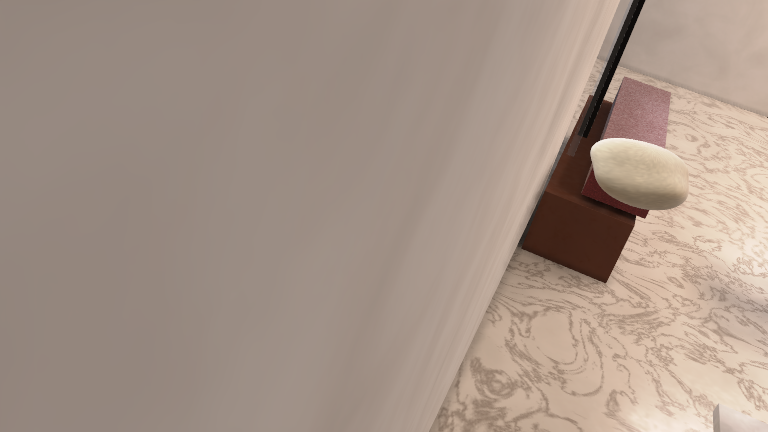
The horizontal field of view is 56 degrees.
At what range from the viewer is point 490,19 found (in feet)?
1.682

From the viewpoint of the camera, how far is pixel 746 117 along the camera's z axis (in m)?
6.765

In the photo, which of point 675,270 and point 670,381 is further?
point 675,270

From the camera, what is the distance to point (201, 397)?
0.877 ft

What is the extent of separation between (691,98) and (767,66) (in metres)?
0.738

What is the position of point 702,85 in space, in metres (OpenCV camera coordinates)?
(3.132, -1.283, 7.037)

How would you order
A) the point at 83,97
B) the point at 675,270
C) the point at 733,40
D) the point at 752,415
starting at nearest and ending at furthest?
the point at 83,97
the point at 752,415
the point at 675,270
the point at 733,40

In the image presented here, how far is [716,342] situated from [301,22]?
3.578 m

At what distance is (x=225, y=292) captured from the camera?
0.816 feet

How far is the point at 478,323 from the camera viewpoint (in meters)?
2.849

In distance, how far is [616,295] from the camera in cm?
350.2

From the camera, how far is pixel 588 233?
11.474ft

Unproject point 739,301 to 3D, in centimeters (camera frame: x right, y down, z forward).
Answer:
(185.9, 44.7, 374.3)

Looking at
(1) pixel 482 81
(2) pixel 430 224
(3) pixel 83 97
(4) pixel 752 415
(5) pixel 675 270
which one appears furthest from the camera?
(5) pixel 675 270

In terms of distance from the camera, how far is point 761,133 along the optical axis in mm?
6436

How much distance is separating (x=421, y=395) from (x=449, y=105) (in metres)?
0.990

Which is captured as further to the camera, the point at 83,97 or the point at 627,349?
the point at 627,349

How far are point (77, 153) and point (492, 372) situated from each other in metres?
2.768

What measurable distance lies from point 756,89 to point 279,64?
25.146ft

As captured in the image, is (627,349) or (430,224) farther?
(627,349)

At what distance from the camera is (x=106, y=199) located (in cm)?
16.1

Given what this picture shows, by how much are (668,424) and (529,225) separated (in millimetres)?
1385

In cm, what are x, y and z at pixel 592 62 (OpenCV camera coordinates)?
(99.2, -73.1, 340.7)
